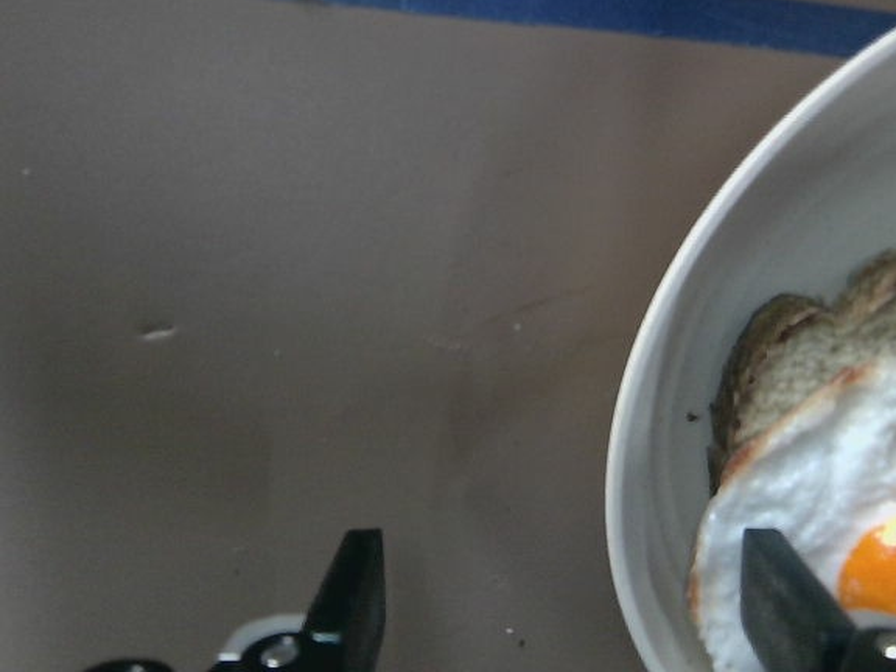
What tool-frame translation puts the tip on the fried egg at 809,470? Use m. Format: JSON Use signs: + is right and up and forward. Answer: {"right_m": 0.050, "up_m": 0.025, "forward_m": -0.011}
